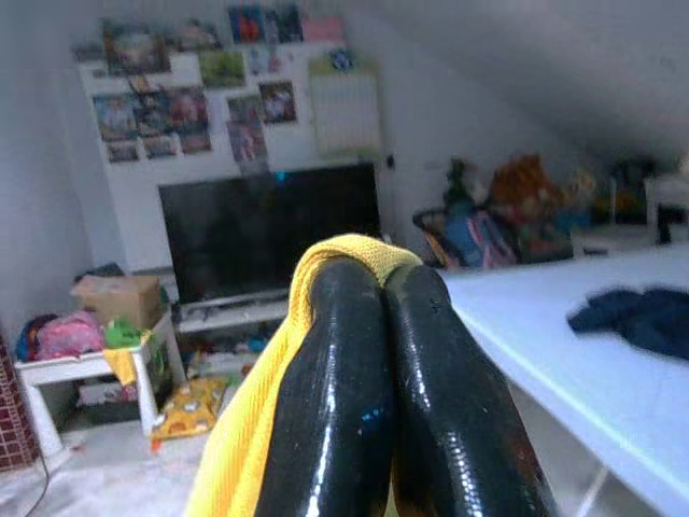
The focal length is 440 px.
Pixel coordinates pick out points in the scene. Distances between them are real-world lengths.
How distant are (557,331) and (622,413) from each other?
252mm

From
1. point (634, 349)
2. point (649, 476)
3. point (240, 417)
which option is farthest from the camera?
point (634, 349)

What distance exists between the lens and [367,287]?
82 millimetres

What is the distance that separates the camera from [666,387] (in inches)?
21.85

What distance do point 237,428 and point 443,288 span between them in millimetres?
52

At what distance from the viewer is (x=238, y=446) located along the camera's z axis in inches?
3.55

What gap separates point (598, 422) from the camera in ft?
1.644

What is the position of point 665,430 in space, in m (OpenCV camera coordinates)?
(0.345, 0.186, 0.472)

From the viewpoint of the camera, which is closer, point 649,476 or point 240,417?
point 240,417

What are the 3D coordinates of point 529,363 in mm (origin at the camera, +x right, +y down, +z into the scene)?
(271, 156, 651)

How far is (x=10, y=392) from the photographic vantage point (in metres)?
1.533

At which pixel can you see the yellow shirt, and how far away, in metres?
(242, 453), 0.089 metres

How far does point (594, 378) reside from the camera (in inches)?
23.27

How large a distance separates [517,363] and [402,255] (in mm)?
645

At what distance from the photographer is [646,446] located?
17.72 inches

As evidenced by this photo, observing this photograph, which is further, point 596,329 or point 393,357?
point 596,329

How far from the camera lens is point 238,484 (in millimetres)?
87

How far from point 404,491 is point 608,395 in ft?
1.957
